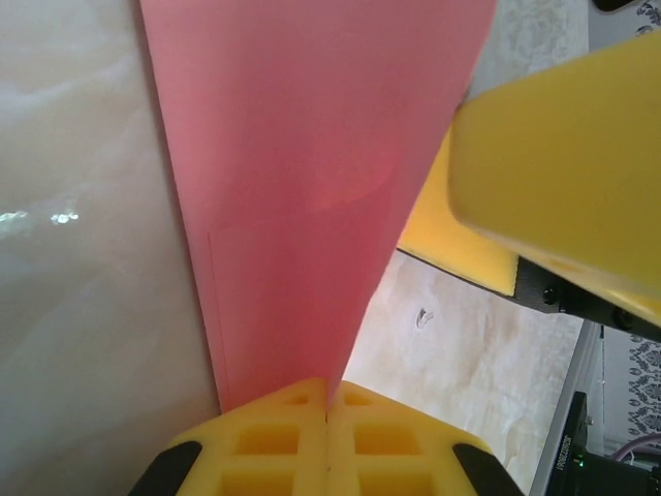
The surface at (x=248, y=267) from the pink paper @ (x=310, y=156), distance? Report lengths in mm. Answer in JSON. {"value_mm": 29}
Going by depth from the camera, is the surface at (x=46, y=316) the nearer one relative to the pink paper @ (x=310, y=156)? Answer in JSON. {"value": true}
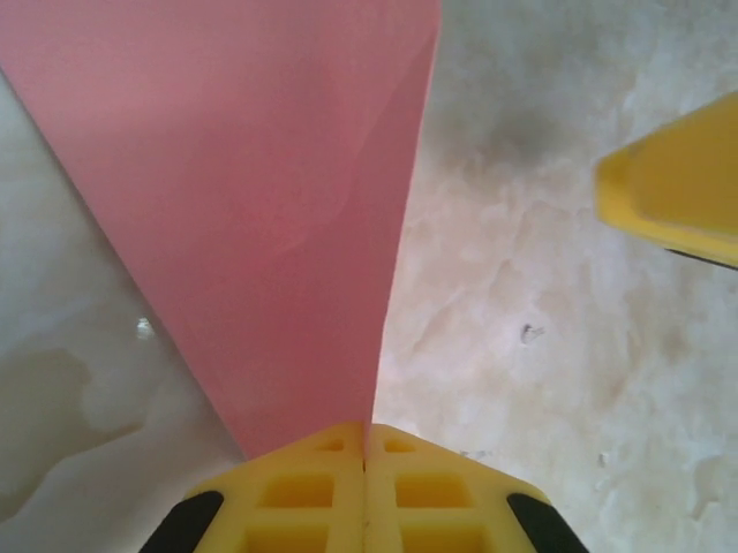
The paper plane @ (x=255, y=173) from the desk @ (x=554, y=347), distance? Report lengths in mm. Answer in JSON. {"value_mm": 136}
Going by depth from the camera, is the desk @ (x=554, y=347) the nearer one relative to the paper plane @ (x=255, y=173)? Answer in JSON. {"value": false}
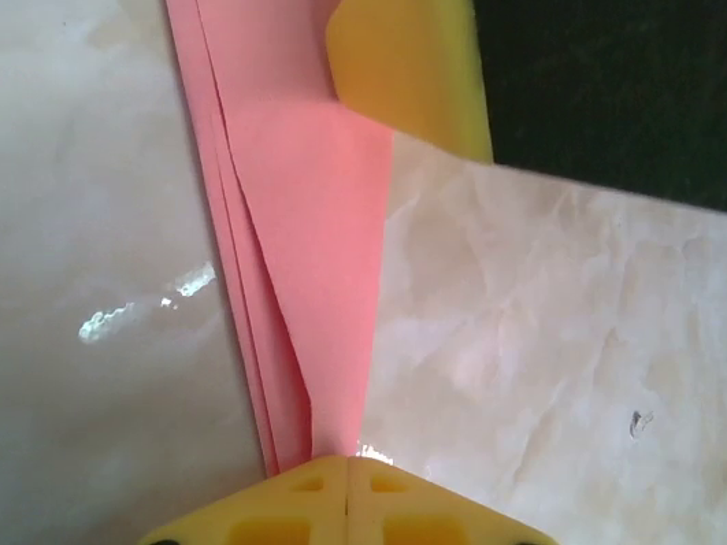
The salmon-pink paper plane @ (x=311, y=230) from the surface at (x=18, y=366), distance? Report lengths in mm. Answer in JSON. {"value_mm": 50}
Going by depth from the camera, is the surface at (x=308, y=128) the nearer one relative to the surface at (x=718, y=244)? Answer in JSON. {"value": true}
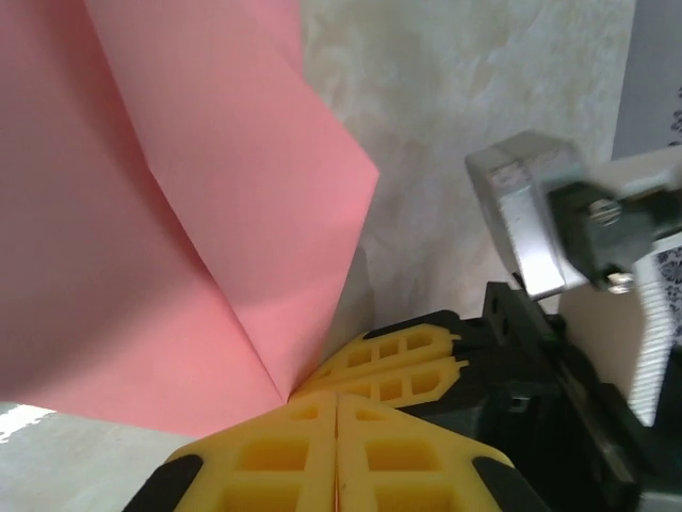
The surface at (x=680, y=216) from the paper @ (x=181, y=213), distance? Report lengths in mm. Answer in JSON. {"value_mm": 116}
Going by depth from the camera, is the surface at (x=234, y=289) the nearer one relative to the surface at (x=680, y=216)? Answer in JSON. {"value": false}
